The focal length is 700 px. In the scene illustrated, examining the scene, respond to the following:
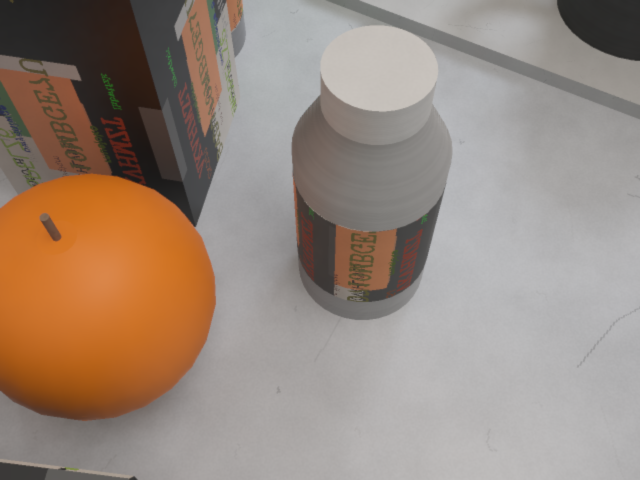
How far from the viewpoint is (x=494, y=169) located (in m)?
0.290

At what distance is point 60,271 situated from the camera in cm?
18.7

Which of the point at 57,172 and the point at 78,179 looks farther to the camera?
the point at 57,172

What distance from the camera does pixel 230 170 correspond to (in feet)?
0.951

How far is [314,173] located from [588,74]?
0.171m

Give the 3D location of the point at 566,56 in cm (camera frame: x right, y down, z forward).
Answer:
(10.9, -8.1, 31.2)

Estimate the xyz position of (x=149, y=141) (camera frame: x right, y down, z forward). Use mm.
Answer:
(-56, -32, 232)

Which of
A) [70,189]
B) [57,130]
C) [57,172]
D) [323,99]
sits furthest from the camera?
[57,172]

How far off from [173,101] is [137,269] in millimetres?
62

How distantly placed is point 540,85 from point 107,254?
211 millimetres

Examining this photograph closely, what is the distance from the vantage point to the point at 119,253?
192mm

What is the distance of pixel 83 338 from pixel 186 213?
90 millimetres

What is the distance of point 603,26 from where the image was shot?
304 millimetres

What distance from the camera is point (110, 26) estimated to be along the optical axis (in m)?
0.190

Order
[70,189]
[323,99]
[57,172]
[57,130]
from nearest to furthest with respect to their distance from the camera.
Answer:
1. [323,99]
2. [70,189]
3. [57,130]
4. [57,172]

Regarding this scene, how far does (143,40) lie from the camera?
19.4cm

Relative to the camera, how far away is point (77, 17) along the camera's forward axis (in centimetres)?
19.0

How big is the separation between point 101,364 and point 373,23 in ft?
0.709

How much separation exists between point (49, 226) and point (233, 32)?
15.8cm

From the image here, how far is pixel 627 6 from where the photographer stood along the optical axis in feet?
0.954

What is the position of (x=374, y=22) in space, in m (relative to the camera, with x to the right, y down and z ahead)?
(0.026, -0.103, 0.335)

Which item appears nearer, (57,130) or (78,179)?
(78,179)
